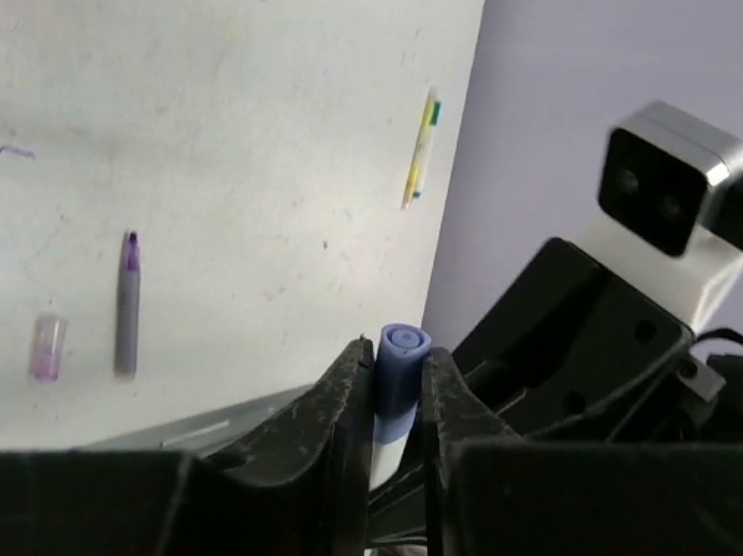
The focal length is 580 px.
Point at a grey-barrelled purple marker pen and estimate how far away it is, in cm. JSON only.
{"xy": [128, 298], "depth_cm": 38.9}
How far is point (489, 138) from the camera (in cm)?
84.5
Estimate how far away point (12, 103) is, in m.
0.306
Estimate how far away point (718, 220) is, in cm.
19.7
